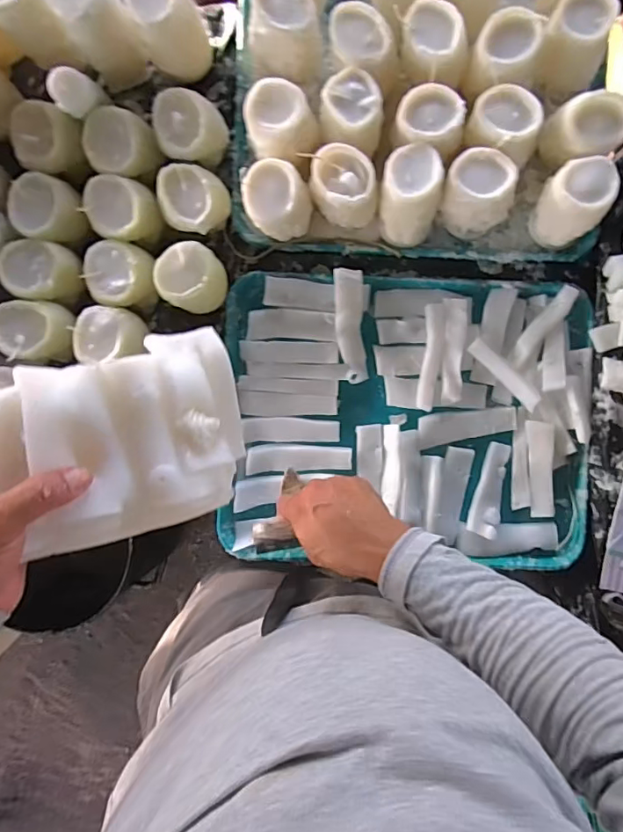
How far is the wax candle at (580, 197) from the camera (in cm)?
56.9
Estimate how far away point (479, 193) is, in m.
0.543
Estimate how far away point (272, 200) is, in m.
0.533
